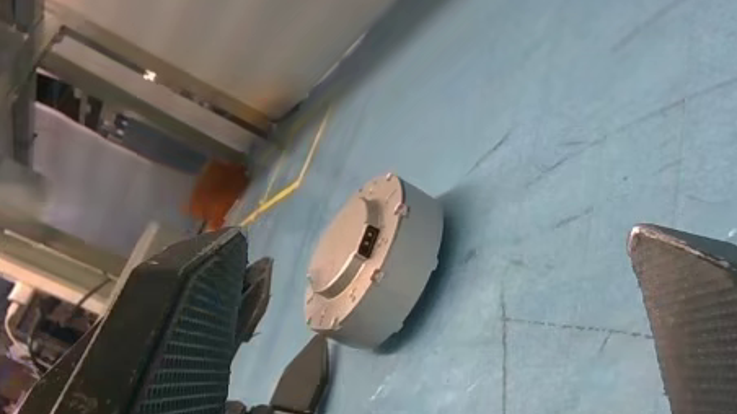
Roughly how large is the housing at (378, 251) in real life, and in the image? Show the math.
True span ~ 9.8 cm
Edges: (331, 338), (414, 186)
Span in pixels = sqrt((414 - 331)**2 + (338 - 186)**2) = 173 px
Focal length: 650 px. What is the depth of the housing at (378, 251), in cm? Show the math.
Depth = focal length * true span / span in pixels = 650 * 9.8 / 173 = 36.8 cm
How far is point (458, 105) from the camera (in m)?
0.458
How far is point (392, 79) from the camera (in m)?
0.675
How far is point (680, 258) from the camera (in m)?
0.089
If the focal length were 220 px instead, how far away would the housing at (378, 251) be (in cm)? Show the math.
Depth = focal length * true span / span in pixels = 220 * 9.8 / 173 = 12.5 cm
